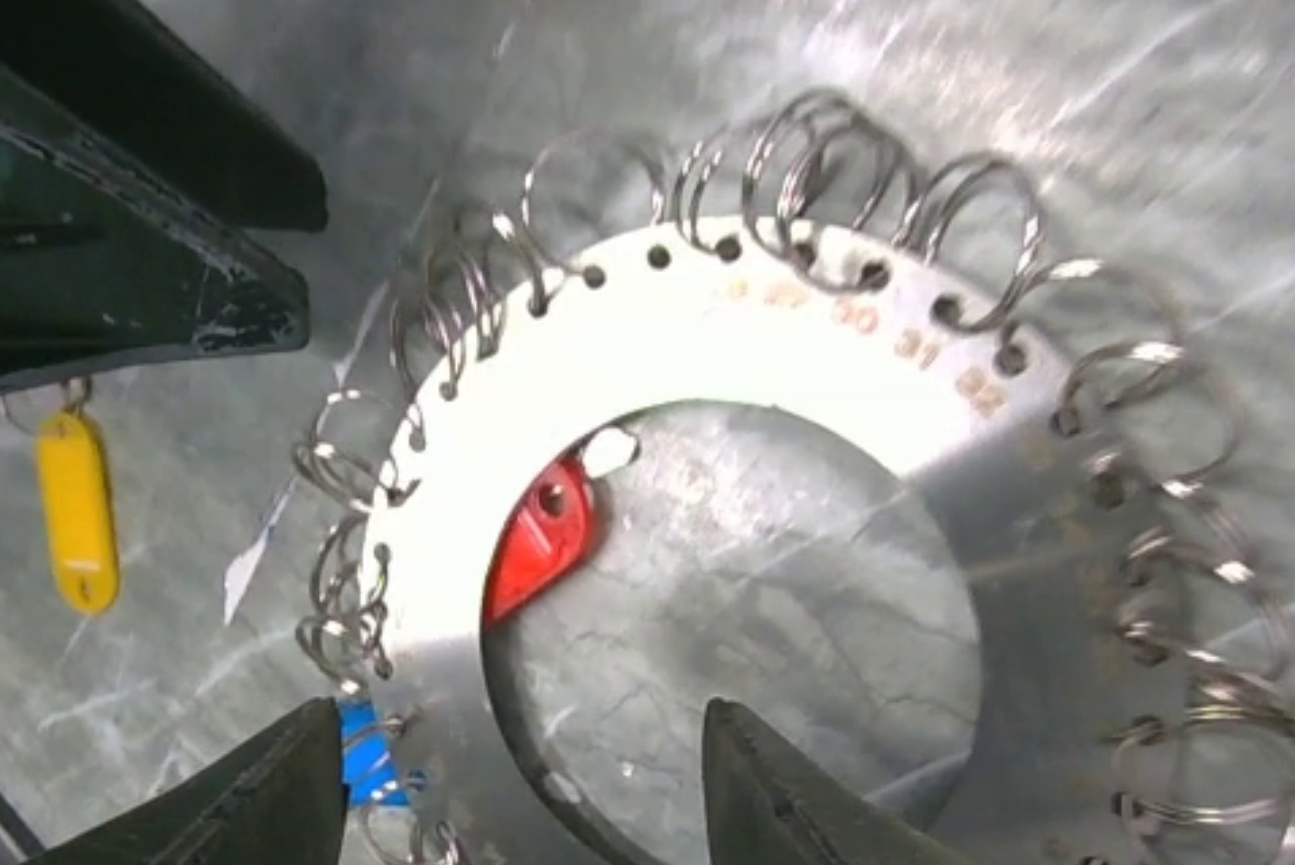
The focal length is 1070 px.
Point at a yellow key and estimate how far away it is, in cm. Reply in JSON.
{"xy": [69, 448], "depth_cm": 25.1}
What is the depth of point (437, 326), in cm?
19.8
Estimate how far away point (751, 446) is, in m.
0.173
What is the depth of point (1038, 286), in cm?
14.8
